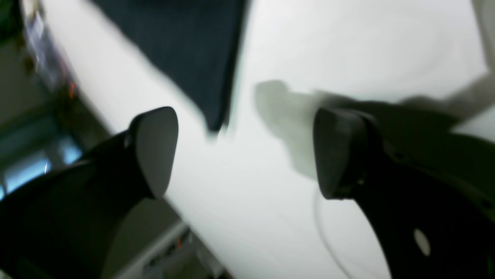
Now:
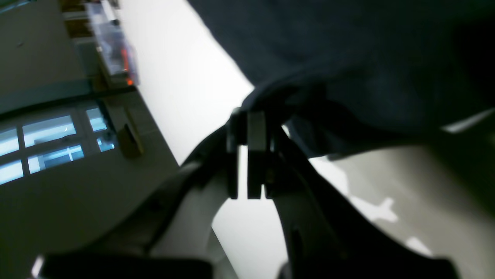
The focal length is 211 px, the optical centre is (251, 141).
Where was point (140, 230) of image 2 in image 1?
on the gripper
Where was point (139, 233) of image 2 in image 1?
on the gripper
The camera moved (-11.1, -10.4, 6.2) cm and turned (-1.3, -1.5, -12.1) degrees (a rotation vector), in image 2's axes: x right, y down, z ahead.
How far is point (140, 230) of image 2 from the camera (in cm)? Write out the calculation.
In image 1: it moves with the camera, so can't triangulate
Estimated depth ≈ 5.4 cm
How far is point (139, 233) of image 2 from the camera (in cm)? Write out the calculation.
In image 1: it moves with the camera, so can't triangulate
Estimated depth ≈ 5.3 cm
